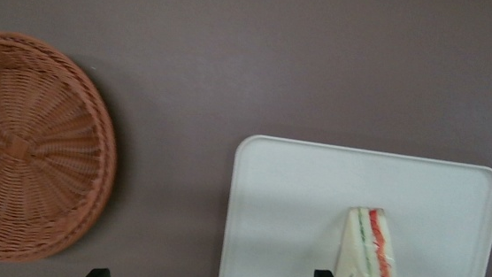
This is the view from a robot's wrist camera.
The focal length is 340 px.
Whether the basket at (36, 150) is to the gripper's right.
No.

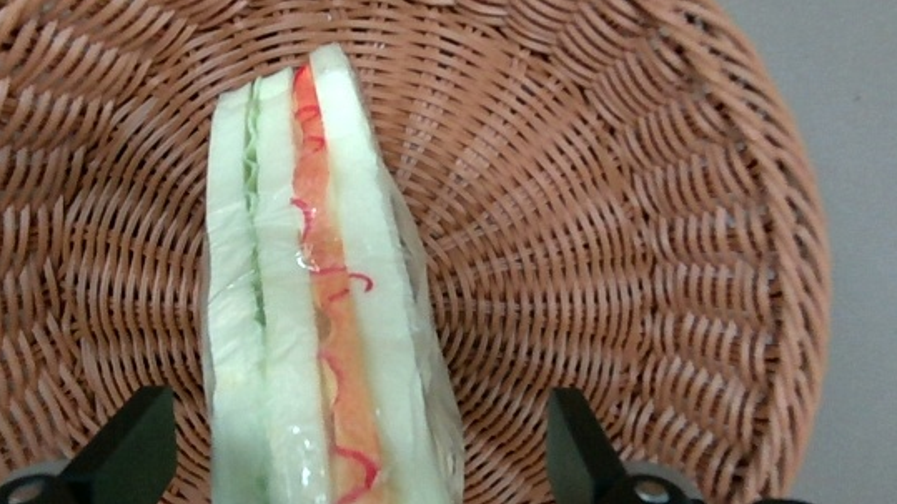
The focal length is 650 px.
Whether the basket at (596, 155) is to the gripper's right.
Yes.

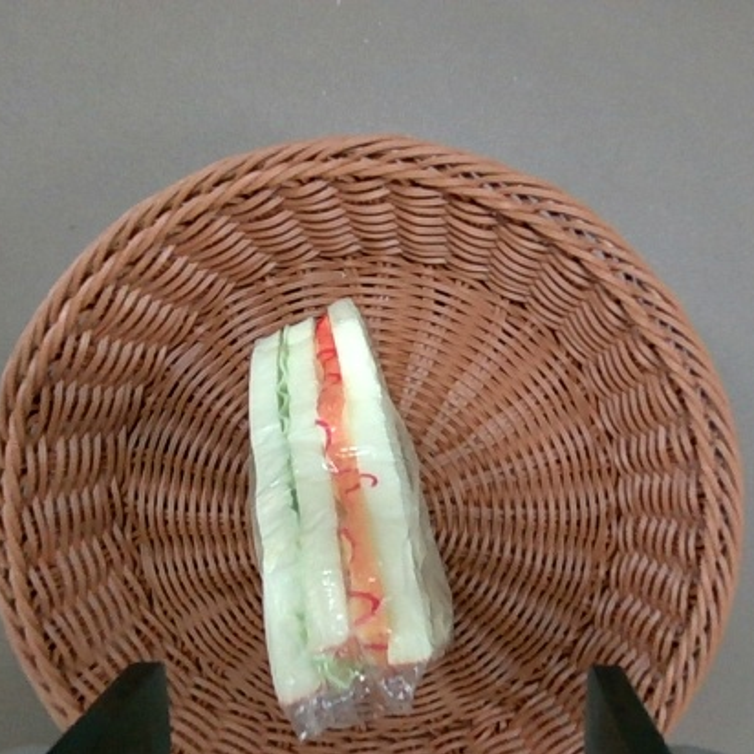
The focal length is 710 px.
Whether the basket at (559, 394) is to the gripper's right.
Yes.

